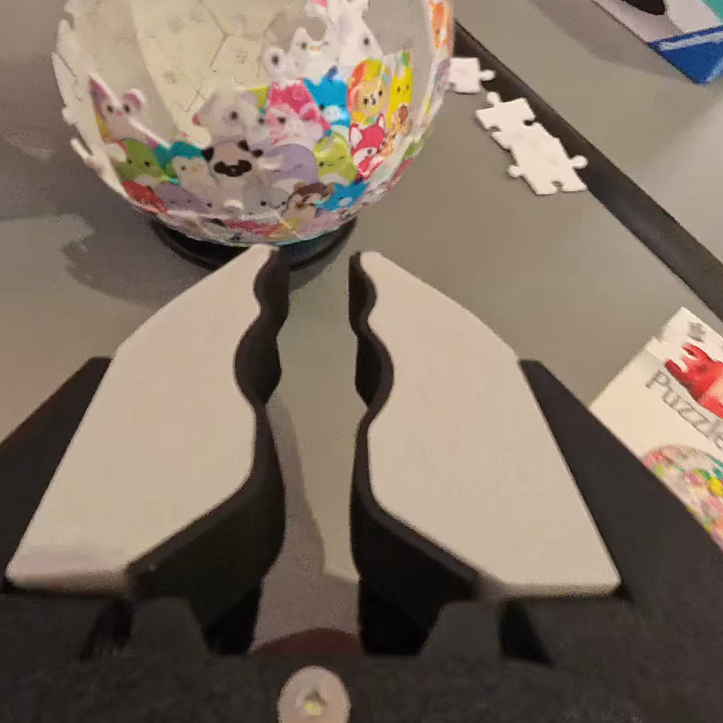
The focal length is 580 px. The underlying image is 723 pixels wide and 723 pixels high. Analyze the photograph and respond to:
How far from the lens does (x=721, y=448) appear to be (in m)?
0.221

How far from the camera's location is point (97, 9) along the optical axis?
14.0 centimetres

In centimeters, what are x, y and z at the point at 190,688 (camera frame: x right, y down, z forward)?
(-1.5, 2.8, 5.2)

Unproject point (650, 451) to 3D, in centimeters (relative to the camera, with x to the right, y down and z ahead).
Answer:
(10.0, 2.9, 21.7)

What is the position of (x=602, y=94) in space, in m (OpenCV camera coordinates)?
(0.124, -0.141, 0.300)

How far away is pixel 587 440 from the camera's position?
84 mm

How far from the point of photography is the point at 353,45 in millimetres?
138

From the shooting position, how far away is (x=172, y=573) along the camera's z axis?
0.066m

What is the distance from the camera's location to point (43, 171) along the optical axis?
0.228 metres

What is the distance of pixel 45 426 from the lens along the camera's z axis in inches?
3.09

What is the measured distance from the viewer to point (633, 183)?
27.4 centimetres

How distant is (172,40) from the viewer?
13.8cm
